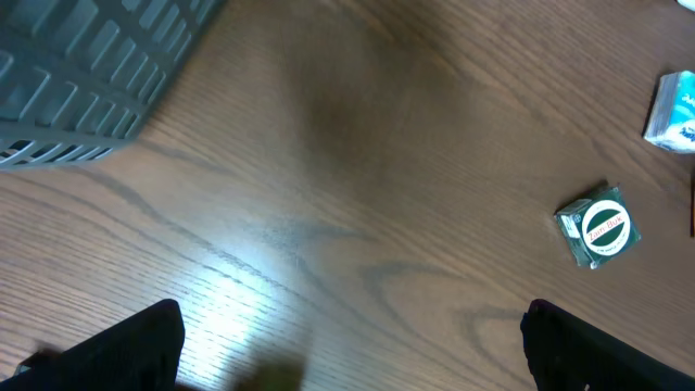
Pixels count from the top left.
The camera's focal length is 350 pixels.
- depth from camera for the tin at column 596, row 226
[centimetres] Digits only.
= 35.1
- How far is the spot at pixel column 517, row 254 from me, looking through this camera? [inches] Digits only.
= 14.3
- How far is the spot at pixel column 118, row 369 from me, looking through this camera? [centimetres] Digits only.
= 7.4
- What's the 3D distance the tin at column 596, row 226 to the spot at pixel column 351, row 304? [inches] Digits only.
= 10.2
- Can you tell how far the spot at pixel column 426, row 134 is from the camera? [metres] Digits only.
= 0.347
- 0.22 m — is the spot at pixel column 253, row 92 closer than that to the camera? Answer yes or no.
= no
